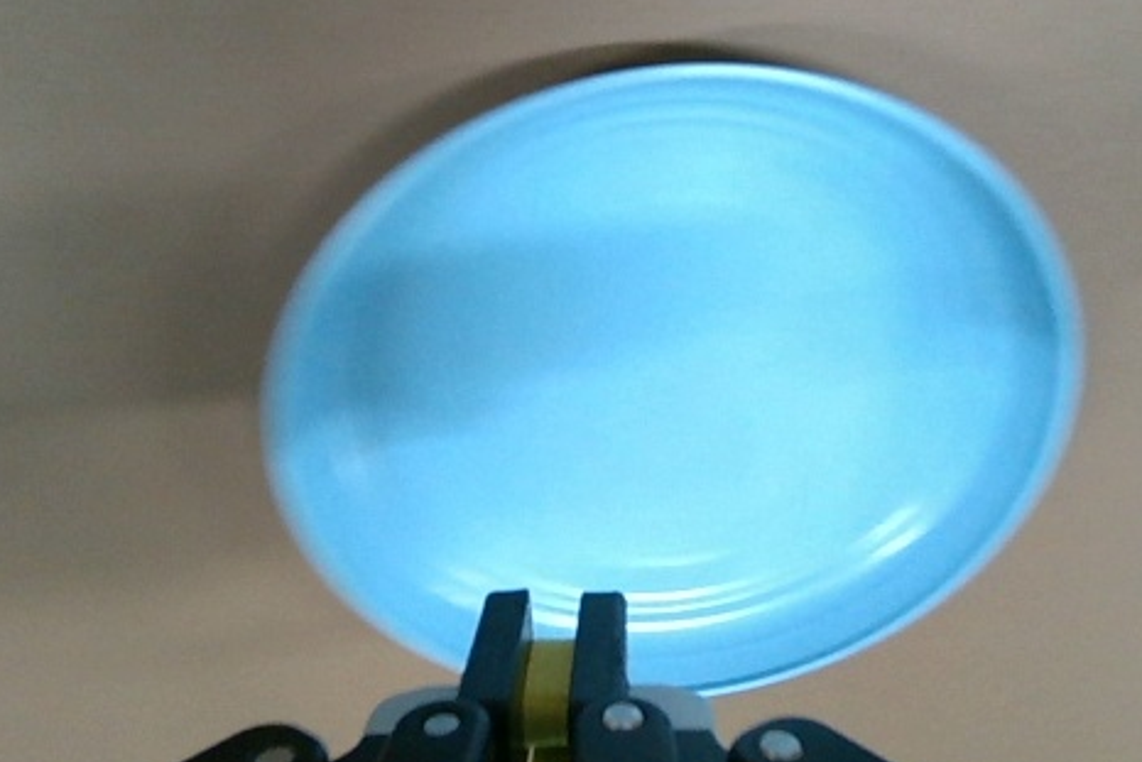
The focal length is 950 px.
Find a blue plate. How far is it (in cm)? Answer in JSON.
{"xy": [697, 339], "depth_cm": 24.4}
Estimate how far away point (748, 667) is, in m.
0.285
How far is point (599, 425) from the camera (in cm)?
25.6
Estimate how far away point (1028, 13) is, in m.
0.210
